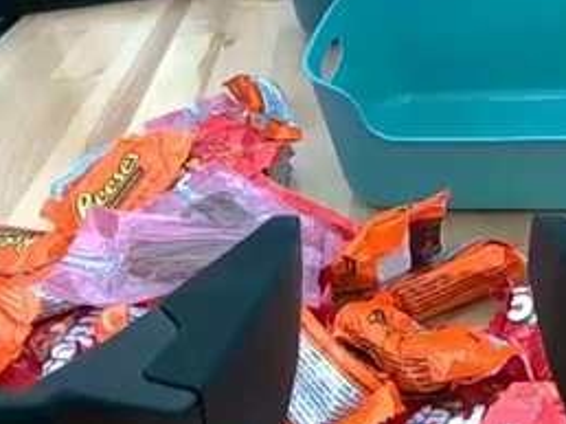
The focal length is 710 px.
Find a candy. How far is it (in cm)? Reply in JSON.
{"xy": [439, 356], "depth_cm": 24.4}
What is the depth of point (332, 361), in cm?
25.5
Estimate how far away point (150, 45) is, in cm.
62.1
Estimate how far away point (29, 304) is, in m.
0.291
